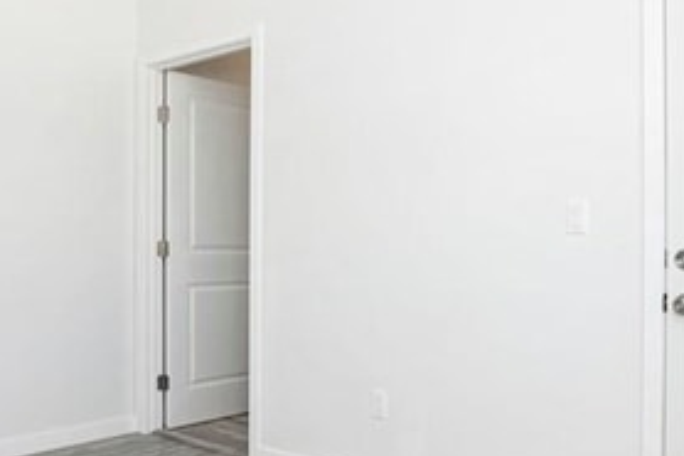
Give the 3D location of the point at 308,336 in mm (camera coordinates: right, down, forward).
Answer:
(-166, 515, 3525)

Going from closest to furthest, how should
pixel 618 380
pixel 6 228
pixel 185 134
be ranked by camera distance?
1. pixel 618 380
2. pixel 6 228
3. pixel 185 134

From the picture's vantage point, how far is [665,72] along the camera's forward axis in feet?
8.62

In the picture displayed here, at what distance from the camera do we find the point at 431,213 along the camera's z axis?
3133 mm

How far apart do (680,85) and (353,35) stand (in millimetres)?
1381

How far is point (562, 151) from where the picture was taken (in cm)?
281

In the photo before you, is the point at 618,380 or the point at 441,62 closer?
the point at 618,380

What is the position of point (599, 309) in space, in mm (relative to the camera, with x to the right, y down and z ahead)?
(884, 288, 2705)

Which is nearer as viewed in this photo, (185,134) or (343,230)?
(343,230)

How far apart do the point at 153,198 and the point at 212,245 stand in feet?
1.70

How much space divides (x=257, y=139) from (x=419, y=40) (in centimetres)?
97

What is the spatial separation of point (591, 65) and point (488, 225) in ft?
2.20

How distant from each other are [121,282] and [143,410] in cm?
76

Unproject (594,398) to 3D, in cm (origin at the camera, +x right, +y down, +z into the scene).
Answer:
(87, 60, 270)

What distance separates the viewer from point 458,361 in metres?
3.03

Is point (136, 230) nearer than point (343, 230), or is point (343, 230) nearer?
point (343, 230)

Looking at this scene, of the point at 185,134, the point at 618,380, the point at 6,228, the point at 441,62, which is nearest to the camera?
the point at 618,380

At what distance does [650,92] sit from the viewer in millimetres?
2631

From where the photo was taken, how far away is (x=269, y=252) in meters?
3.69

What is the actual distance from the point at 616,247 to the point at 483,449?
3.02 feet

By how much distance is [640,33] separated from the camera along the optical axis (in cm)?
266

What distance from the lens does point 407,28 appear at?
10.6 feet

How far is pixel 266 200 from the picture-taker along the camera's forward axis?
3.70 metres
